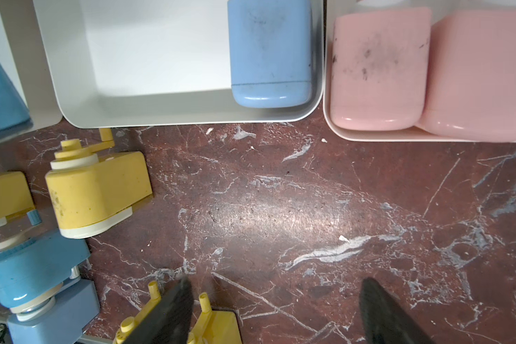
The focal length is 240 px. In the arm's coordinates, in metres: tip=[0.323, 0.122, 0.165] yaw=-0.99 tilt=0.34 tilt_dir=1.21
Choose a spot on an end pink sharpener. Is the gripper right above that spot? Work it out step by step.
End pink sharpener: pixel (381, 35)
Spot straight below the gripper: (307, 179)
Offset right in the picture ≈ 0.045 m
Offset up in the picture ≈ 0.105 m
Picture right, in the arm's axes = (cos(yaw), sin(yaw)) = (cos(-0.99), sin(-0.99)) = (0.549, -0.836)
Picture up, in the arm's axes = (-sin(yaw), cos(yaw)) = (0.836, 0.549)
Move = offset right × picture right + offset up × picture up = 0.045 × (0.549, -0.836) + 0.105 × (0.836, 0.549) = (0.112, 0.020) m
Target = tip + move = (0.323, 0.122) + (0.112, 0.020) = (0.435, 0.142) m
Length of the move = √(0.112² + 0.020²) = 0.114 m
Lined up (within 0.02 m)? 0.114 ≥ 0.02, so no
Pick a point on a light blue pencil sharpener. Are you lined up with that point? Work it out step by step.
Light blue pencil sharpener: pixel (270, 15)
Spot straight below the gripper: (307, 179)
Offset right in the picture ≈ -0.020 m
Offset up in the picture ≈ 0.119 m
Picture right, in the arm's axes = (cos(yaw), sin(yaw)) = (cos(-0.99), sin(-0.99)) = (0.549, -0.836)
Picture up, in the arm's axes = (-sin(yaw), cos(yaw)) = (0.836, 0.549)
Move = offset right × picture right + offset up × picture up = -0.020 × (0.549, -0.836) + 0.119 × (0.836, 0.549) = (0.089, 0.082) m
Target = tip + move = (0.323, 0.122) + (0.089, 0.082) = (0.412, 0.204) m
Length of the move = √(0.089² + 0.082²) = 0.121 m
Lined up (within 0.02 m)? 0.121 ≥ 0.02, so no
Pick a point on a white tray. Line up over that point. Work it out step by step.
White tray: pixel (132, 10)
Spot straight below the gripper: (307, 179)
Offset right in the picture ≈ -0.185 m
Offset up in the picture ≈ 0.160 m
Picture right, in the arm's axes = (cos(yaw), sin(yaw)) = (cos(-0.99), sin(-0.99)) = (0.549, -0.836)
Picture up, in the arm's axes = (-sin(yaw), cos(yaw)) = (0.836, 0.549)
Move = offset right × picture right + offset up × picture up = -0.185 × (0.549, -0.836) + 0.160 × (0.836, 0.549) = (0.032, 0.242) m
Target = tip + move = (0.323, 0.122) + (0.032, 0.242) = (0.355, 0.364) m
Length of the move = √(0.032² + 0.242²) = 0.244 m
Lined up before moving (within 0.02 m)? 0.244 ≥ 0.02, so no
